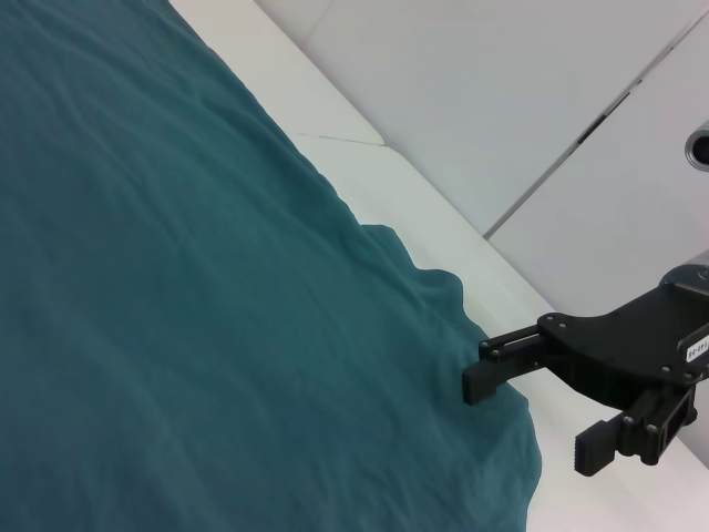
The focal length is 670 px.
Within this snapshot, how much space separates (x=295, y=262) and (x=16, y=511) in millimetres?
280

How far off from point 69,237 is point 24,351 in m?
0.087

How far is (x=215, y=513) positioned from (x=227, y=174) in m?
0.294

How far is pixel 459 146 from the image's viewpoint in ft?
2.829

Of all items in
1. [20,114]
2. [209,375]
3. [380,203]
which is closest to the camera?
[209,375]

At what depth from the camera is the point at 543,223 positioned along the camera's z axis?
0.825 meters

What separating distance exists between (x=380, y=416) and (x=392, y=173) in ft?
1.489

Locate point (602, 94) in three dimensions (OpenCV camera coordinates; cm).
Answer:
(28.8, -19.9, 77.0)

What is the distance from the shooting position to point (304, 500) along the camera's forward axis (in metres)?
0.321

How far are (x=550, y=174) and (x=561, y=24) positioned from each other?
0.556 feet

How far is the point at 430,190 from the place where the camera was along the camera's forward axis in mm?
868

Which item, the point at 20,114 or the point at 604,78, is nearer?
the point at 20,114

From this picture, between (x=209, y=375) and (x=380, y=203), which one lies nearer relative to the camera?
(x=209, y=375)

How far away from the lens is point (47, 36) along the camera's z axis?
496mm

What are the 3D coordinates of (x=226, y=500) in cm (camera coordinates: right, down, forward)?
(-5.2, 9.9, 29.3)

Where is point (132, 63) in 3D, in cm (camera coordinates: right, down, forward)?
(-17.4, -16.8, 55.2)

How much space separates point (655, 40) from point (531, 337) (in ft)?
1.617

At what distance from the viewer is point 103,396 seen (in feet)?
0.952

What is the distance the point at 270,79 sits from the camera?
0.770 m

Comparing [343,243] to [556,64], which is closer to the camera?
[343,243]

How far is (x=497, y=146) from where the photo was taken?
2.747ft

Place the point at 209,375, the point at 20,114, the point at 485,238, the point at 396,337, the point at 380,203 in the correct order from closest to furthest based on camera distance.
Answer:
the point at 209,375, the point at 20,114, the point at 396,337, the point at 380,203, the point at 485,238

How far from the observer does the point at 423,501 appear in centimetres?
37.4
